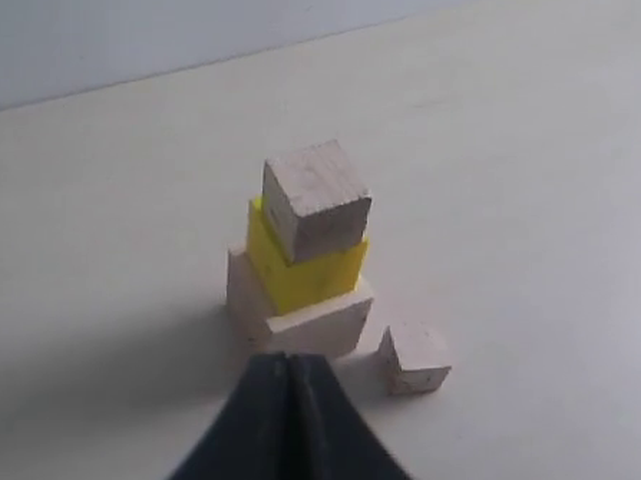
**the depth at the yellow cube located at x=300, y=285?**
around 463 mm

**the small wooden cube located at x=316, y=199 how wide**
around 65 mm

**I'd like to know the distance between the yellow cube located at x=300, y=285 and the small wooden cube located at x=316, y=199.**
around 79 mm

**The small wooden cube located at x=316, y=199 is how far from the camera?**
around 407 mm

